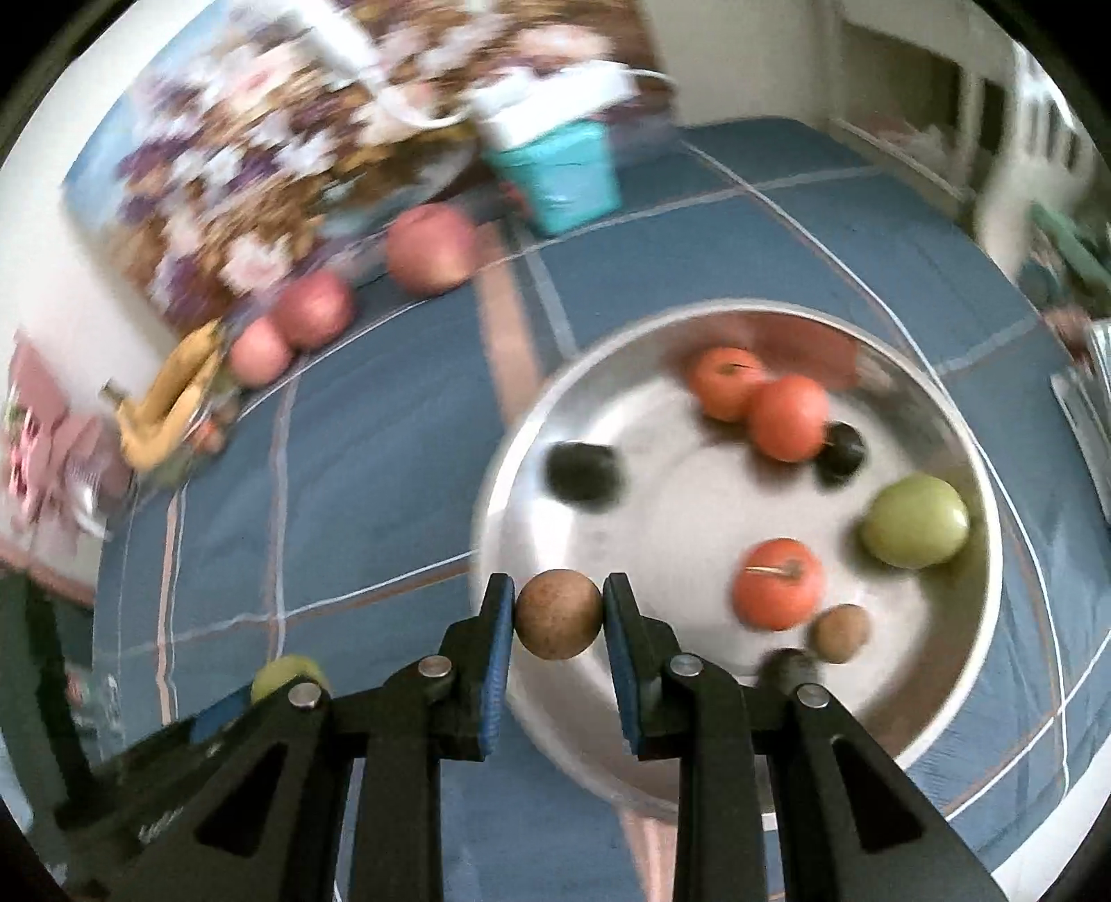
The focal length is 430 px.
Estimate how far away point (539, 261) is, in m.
0.29
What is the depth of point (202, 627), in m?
0.25
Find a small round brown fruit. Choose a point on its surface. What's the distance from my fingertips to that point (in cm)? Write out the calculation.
Where the fingertips would meet: at (557, 594), depth ≈ 12.9 cm
Small round brown fruit: at (560, 614), depth ≈ 10.4 cm
Forward = object depth − fingertip depth = 10.4 − 12.9 = -2.5 cm
Right of the fingertips ≈ 0.0 cm
Down from the fingertips ≈ -0.2 cm
Straight-line distance = √(forward² + right² + down²) = √((-2.5)² + 0.0² + (-0.2)²) = 2.5 cm
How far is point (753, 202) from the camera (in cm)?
26.0
